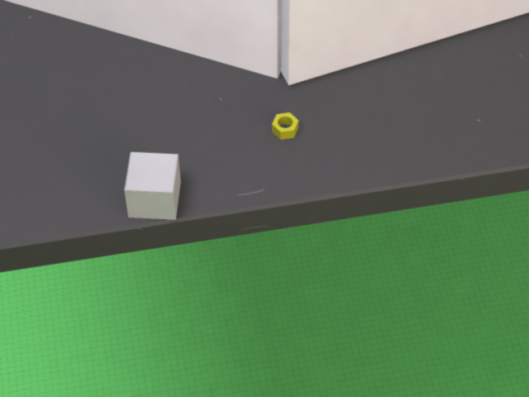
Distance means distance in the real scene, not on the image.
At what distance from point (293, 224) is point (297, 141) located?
0.191ft

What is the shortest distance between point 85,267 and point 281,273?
287mm

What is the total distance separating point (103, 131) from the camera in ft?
3.140

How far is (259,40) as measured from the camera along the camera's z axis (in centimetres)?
96.2

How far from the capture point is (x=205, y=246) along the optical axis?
2035 mm

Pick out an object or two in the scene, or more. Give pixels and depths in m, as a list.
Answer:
- cube (153, 185): 0.888 m

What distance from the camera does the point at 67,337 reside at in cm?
194.3

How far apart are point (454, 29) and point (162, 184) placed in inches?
10.20

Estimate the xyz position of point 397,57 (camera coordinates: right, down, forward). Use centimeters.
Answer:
(9.7, -10.2, 99.7)

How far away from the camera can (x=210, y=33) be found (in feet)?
3.199

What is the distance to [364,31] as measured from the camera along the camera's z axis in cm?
96.4

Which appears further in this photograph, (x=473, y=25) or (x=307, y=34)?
(x=473, y=25)

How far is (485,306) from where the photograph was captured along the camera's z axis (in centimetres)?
196.9

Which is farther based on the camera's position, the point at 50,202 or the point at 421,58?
the point at 421,58

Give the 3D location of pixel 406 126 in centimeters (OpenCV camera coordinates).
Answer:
(9.9, -5.0, 95.8)

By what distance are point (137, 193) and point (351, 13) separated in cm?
19.6

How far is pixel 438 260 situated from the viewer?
2.018 m
